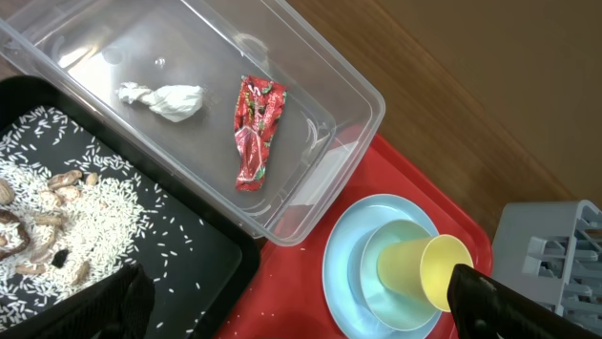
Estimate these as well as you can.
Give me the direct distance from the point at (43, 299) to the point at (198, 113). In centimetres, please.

21.8 cm

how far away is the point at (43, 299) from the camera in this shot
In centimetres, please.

25.9 cm

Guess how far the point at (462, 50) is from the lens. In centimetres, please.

50.2 cm

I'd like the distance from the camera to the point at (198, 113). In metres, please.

0.343 m

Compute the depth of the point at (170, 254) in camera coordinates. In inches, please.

11.9 in

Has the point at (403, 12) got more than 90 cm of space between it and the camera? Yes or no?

No

